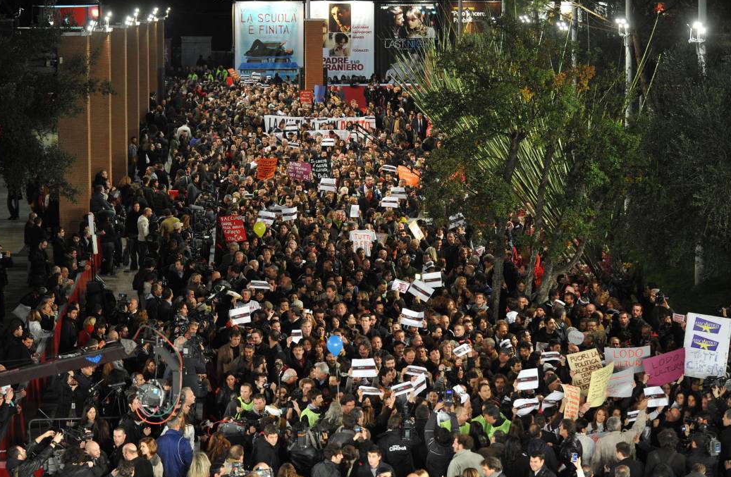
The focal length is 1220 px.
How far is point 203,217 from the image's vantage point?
25.3 metres

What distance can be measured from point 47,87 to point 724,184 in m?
12.7

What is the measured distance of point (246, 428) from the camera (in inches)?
529

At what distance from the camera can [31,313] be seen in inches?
671

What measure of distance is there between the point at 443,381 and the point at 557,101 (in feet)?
25.3

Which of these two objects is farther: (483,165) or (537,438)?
(483,165)

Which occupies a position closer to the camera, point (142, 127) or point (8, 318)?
point (8, 318)

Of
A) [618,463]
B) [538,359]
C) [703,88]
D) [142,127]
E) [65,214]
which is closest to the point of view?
[618,463]

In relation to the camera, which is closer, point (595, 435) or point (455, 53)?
point (595, 435)

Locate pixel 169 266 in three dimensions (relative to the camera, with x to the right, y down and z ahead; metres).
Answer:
(-3.37, 0.48, 20.89)

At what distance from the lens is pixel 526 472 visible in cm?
1257

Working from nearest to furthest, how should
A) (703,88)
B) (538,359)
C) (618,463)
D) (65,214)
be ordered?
(618,463) → (538,359) → (703,88) → (65,214)

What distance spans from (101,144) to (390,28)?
92.2 ft

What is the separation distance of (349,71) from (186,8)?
2500cm

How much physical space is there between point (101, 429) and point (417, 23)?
4429 centimetres

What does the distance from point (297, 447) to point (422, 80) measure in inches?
936

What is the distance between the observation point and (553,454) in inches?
502

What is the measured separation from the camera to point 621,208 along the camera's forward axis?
75.0 ft

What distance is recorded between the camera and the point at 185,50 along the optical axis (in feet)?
231

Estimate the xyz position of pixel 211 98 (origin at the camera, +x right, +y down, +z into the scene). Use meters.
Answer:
(-5.59, -5.11, 44.20)

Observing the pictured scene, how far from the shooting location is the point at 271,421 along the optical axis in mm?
13003

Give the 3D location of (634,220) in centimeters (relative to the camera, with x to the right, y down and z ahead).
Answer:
(489, -33, 2216)

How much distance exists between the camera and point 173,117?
40.9m
